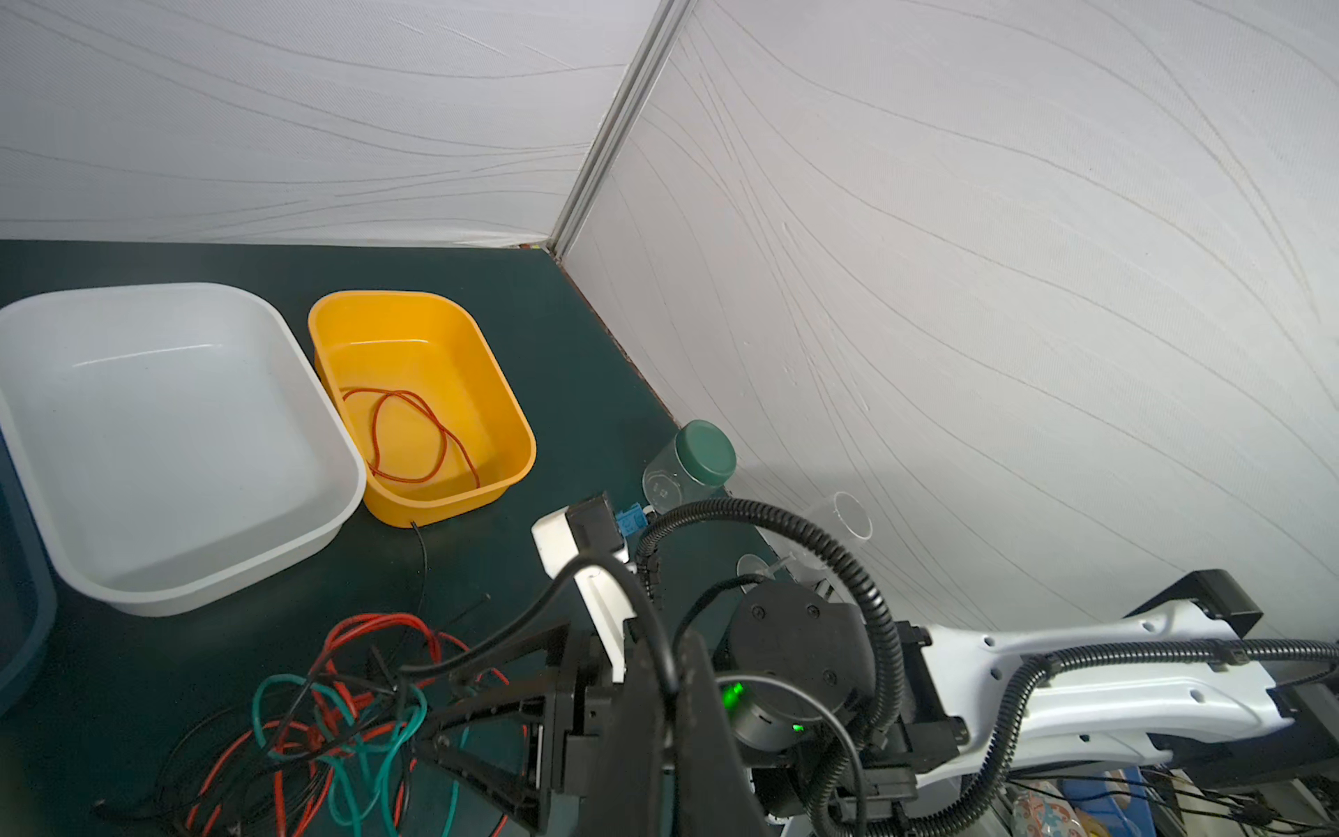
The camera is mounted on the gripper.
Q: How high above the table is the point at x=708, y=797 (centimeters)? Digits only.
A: 39.6
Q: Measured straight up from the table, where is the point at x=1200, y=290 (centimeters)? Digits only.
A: 52.4
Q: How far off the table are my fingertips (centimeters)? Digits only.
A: 36.8
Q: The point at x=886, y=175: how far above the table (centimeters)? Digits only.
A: 42.2
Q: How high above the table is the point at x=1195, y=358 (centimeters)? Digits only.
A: 48.7
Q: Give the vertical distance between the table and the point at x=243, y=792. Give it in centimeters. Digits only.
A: 0.0
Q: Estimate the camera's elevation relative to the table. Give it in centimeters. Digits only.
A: 45.5
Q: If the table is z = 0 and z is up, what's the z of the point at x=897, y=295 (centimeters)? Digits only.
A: 34.2
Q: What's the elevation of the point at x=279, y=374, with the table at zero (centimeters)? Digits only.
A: 3.2
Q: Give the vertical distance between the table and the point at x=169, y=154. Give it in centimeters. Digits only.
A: 8.0
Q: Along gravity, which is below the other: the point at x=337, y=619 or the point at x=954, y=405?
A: point at x=337, y=619
